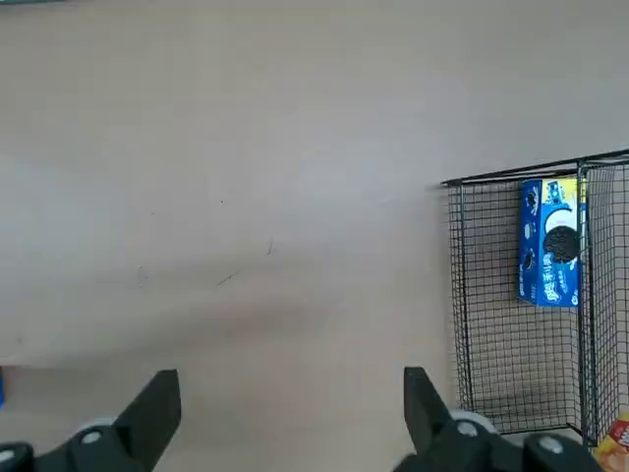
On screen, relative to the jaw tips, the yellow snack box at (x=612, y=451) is lower.
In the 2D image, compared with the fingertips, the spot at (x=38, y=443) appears lower.
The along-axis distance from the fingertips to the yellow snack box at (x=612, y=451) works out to 19 centimeters.
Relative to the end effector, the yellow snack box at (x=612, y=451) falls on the right.
